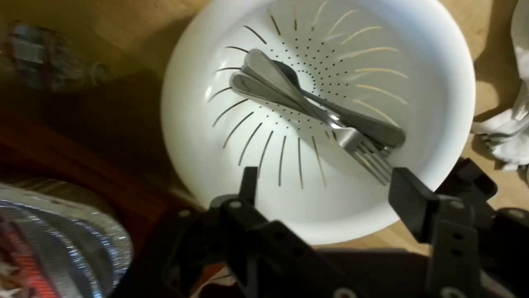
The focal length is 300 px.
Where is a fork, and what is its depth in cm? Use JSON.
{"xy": [259, 67], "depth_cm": 35.1}
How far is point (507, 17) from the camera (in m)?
0.354
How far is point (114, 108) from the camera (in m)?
0.419
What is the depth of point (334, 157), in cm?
39.2
